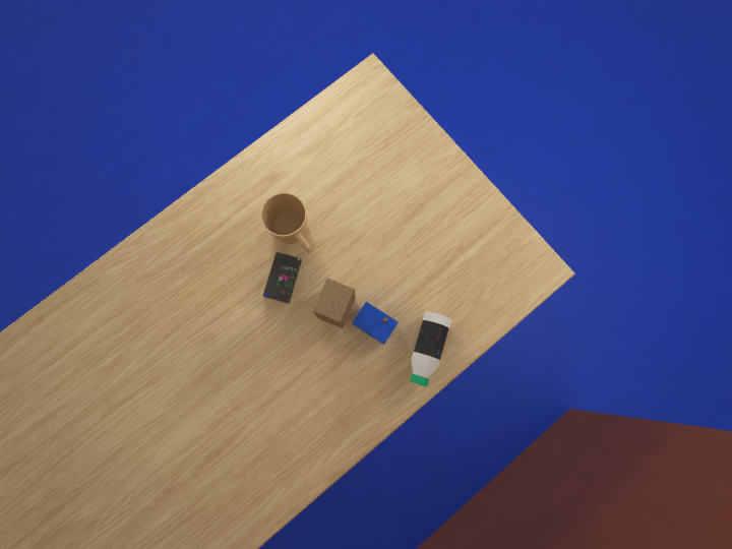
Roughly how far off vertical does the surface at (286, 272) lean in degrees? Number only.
90
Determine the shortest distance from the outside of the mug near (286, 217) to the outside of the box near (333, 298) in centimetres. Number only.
6
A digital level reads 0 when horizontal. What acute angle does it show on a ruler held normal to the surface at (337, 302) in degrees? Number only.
90
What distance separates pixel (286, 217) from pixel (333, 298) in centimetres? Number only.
21
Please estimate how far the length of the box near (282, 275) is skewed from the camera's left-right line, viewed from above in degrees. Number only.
75
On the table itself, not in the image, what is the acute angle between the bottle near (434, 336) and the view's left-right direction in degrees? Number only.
72
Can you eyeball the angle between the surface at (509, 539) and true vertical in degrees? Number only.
0
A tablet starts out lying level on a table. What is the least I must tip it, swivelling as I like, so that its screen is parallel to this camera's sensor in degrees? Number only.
11
